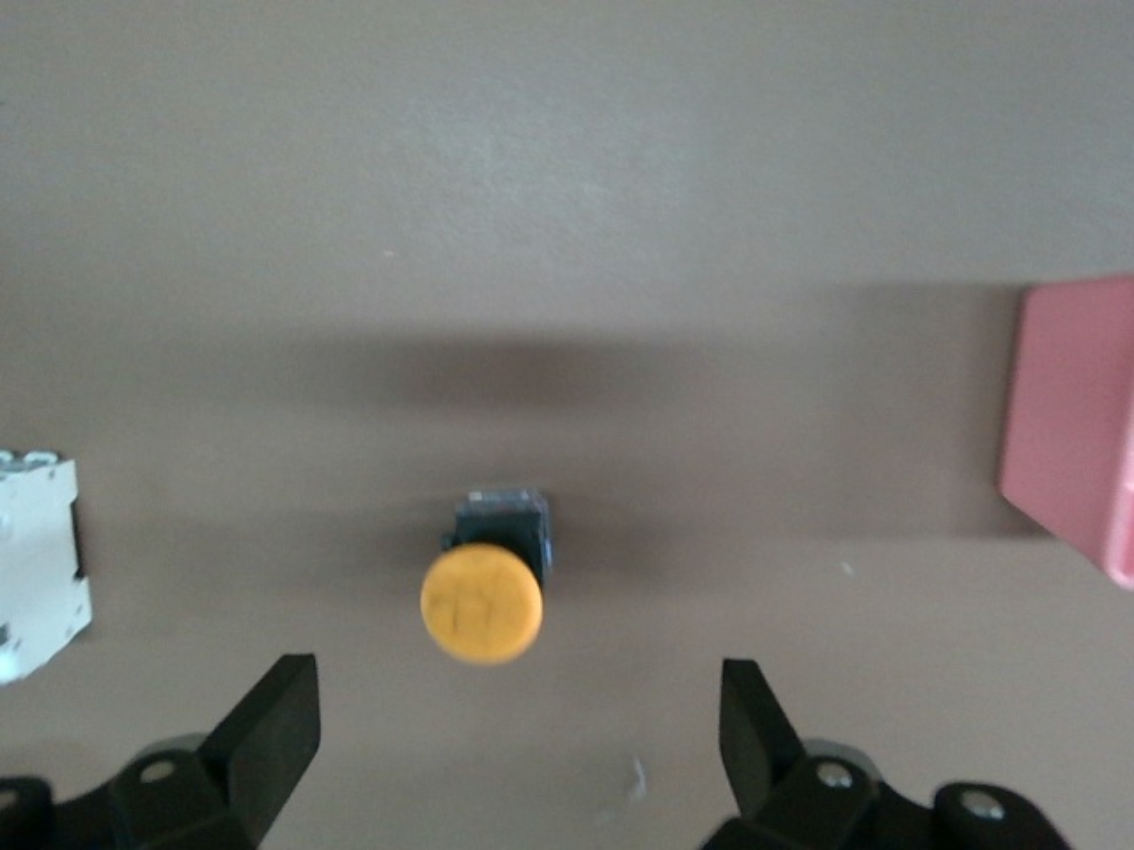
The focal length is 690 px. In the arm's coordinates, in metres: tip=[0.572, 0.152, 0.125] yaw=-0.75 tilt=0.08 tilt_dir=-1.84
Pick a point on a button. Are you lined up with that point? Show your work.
Button: pixel (481, 601)
Going straight down, the gripper lands at: (528, 587)
Error right in the picture ≈ -0.015 m
Error up in the picture ≈ -0.003 m
Picture right, in the arm's axes = (cos(yaw), sin(yaw)) = (cos(-0.75), sin(-0.75)) = (0.732, -0.682)
Picture up, in the arm's axes = (-sin(yaw), cos(yaw)) = (0.682, 0.732)
Move = error right · picture right + error up · picture up = -0.015 · (0.732, -0.682) + (-0.003) · (0.682, 0.732) = (-0.013, 0.008) m
Goal = tip + move = (0.572, 0.152) + (-0.013, 0.008) = (0.559, 0.160) m
Distance to move = √((-0.013)² + 0.008²) = 0.015 m
Lined up (within 0.02 m)? 0.015 < 0.02, so yes
